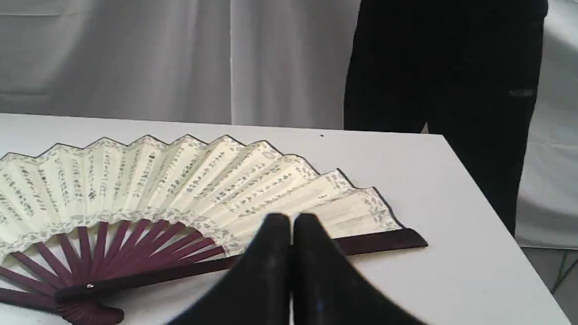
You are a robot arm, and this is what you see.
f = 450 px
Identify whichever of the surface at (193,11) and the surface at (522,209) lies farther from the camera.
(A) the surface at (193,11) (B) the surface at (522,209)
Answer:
B
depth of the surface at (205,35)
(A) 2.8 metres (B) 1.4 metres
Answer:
B
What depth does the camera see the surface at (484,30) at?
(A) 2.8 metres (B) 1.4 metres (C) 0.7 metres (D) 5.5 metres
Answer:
C
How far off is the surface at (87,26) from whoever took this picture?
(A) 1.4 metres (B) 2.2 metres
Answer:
A
